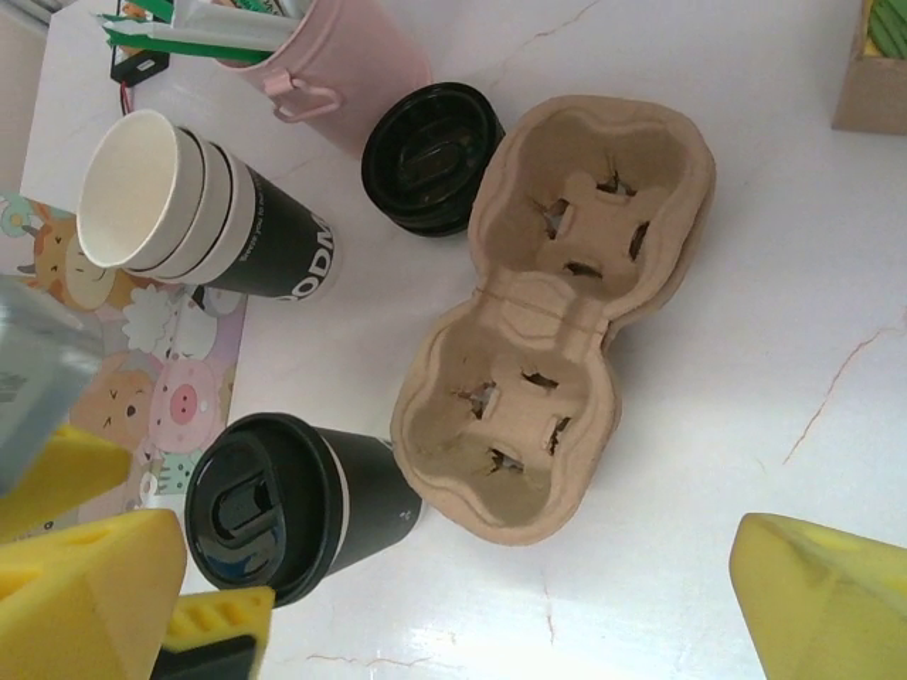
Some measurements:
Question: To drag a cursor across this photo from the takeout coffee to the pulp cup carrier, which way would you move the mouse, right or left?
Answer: right

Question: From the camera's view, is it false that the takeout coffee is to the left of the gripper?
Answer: no

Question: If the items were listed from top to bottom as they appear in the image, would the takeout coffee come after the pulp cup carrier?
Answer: yes

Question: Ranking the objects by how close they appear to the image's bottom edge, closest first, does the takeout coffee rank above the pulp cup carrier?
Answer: yes

